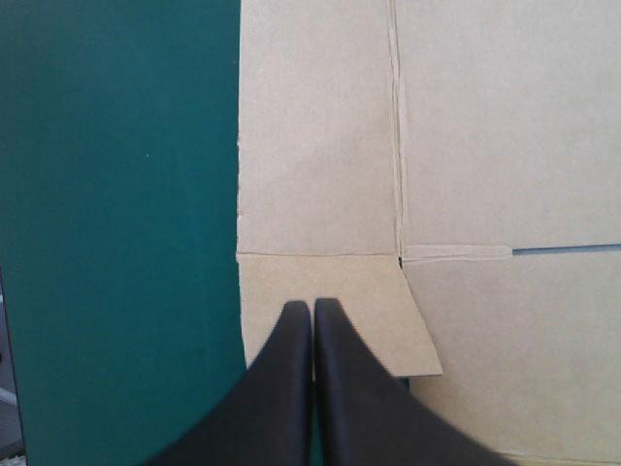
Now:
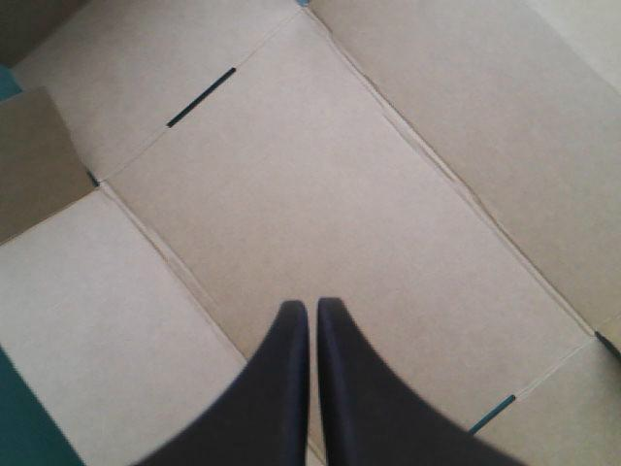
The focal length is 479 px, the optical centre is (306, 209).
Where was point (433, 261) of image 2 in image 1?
out of view
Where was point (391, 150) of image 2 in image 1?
out of view
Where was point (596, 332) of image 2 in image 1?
out of view
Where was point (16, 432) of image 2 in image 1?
[192, 300]
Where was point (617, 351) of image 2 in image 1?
out of view
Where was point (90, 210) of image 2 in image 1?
[312, 102]
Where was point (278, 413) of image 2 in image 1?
on the gripper
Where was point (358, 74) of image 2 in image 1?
out of view
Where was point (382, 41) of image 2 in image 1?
out of view
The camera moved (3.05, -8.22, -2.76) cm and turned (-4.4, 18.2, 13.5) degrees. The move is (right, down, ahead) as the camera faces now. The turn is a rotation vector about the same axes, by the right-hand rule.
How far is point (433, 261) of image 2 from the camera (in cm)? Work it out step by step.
Match in image 1: out of view, so can't triangulate
Estimated depth ~ 30.0 cm
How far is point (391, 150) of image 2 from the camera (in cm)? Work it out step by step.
Match in image 1: out of view, so can't triangulate
Estimated depth ~ 30.7 cm
